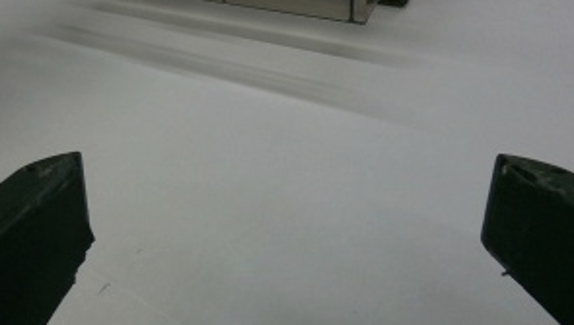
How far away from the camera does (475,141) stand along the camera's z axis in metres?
0.188

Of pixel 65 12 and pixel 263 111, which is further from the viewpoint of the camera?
pixel 65 12

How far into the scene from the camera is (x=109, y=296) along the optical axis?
0.153 m

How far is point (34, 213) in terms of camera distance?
63 mm

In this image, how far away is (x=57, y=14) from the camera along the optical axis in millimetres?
296

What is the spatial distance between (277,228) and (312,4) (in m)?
0.107

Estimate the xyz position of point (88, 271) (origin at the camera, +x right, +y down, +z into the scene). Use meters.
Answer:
(-0.078, 0.043, 0.160)

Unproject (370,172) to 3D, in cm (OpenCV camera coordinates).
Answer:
(3.5, 0.4, 18.2)

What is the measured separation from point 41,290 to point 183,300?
0.090 meters

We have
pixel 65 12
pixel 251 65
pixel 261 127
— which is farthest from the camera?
pixel 65 12

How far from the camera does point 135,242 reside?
0.549 ft

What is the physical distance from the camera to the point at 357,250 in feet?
0.523

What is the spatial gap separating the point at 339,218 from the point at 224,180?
52 mm

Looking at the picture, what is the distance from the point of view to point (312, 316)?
145 millimetres

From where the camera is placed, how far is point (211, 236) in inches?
6.59

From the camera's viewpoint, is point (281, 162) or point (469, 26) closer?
point (281, 162)

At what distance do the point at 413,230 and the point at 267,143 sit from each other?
7.4cm

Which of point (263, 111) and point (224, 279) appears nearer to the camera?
point (224, 279)

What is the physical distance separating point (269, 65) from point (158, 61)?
6.9 cm

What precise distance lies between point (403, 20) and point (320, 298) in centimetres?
17.6

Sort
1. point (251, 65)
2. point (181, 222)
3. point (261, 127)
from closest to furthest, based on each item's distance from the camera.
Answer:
point (181, 222)
point (261, 127)
point (251, 65)

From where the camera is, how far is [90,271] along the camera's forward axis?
160 mm

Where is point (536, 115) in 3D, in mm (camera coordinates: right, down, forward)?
(108, -21, 195)
